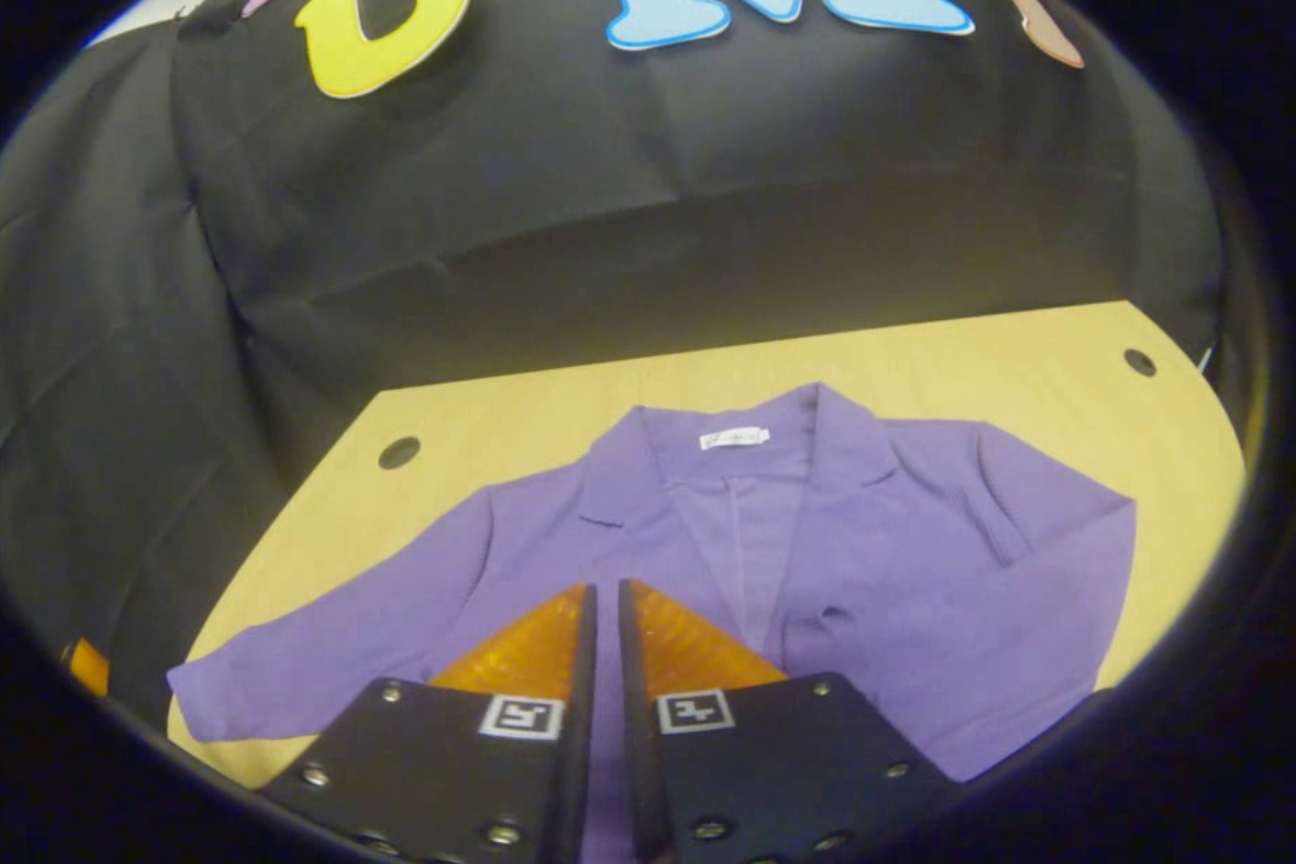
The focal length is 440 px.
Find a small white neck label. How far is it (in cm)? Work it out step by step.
Location: (734, 438)
Opposite edges: (698, 441), (770, 434)
Size in pixels = √((770 − 698)² + (441 − 434)²) = 72 px
True size ≈ 5.7 cm
Depth = focal length × true size / size in pixels = 440 × 5.7 / 72 = 34.8 cm
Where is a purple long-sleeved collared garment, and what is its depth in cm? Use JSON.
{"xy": [889, 566], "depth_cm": 19.8}
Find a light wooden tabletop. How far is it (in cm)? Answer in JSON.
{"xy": [959, 385], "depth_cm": 29.7}
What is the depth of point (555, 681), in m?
0.08
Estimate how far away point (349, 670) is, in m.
0.20
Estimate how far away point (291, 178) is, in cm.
43.3
